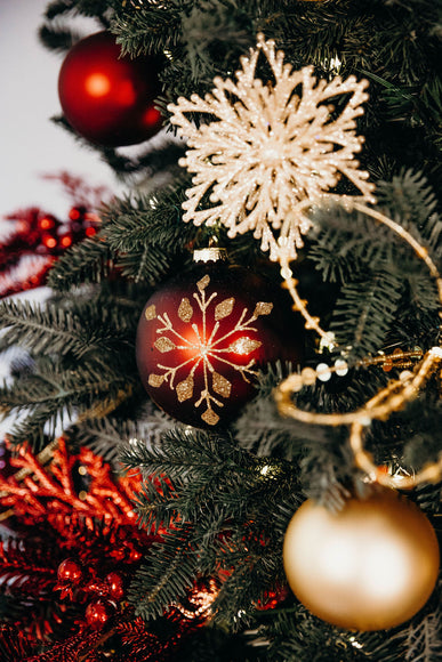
Input: Say the depth of the surface at [244, 127].
Output: 32.3 cm.
Input: The burgundy bauble at [210, 342] is how far from the camera?
Output: 37.2 cm.
Input: Which of these is closer to the viewer: the surface at [375, 161] or the gold bauble at [362, 560]?
Output: The gold bauble at [362, 560].
Input: Does the white glitter snowflake ornament at [271, 151] lie farther from the camera than the surface at [18, 554]? Answer yes or no.
Output: No.
Input: Please tell me the depth of the surface at [29, 216] as seen from the camera.
Output: 55.6 cm.
Input: Kindly provide the distance between the white glitter snowflake ornament at [271, 151] and the burgundy bauble at [210, 342].
Output: 11.2 cm.
